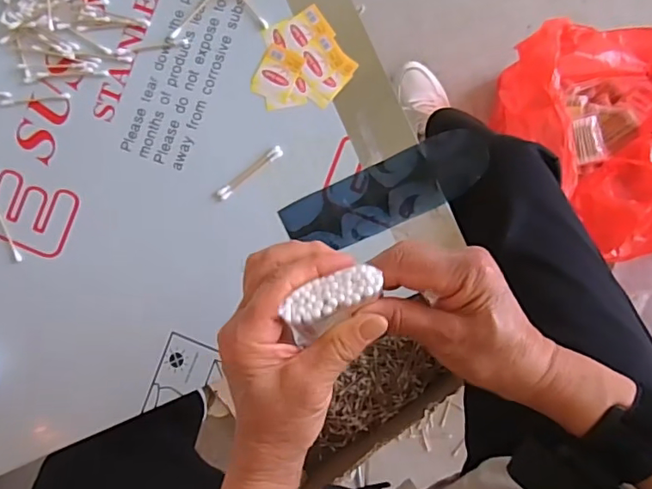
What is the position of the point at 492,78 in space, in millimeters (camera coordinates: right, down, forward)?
(296, -295, 920)

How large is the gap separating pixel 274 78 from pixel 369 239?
0.589 feet

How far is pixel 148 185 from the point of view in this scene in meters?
0.505

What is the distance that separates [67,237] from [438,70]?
2.302ft

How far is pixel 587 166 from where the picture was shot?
0.813 m

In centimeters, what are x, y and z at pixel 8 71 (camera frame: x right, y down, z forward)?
(-32.0, -17.4, 52.1)

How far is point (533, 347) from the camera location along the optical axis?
0.291 meters

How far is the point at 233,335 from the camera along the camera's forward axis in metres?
0.277

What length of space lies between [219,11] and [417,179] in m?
0.254

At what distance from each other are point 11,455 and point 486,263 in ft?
1.635

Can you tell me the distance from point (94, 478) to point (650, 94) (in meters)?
0.938

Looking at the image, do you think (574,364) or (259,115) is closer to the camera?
(574,364)

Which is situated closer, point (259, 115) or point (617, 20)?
point (259, 115)

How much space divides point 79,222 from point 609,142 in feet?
2.554

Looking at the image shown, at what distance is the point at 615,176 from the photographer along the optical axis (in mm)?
776

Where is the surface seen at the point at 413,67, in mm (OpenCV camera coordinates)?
(151, -307, 897)

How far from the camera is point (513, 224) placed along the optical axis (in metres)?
0.440

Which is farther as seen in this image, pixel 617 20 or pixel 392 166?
pixel 617 20

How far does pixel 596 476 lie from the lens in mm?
299

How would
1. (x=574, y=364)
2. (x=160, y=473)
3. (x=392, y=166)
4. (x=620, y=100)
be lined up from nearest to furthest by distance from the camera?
1. (x=574, y=364)
2. (x=392, y=166)
3. (x=160, y=473)
4. (x=620, y=100)

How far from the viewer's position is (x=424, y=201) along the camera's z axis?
47.6cm

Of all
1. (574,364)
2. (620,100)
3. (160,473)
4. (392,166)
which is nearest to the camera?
(574,364)

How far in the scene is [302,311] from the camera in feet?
0.906
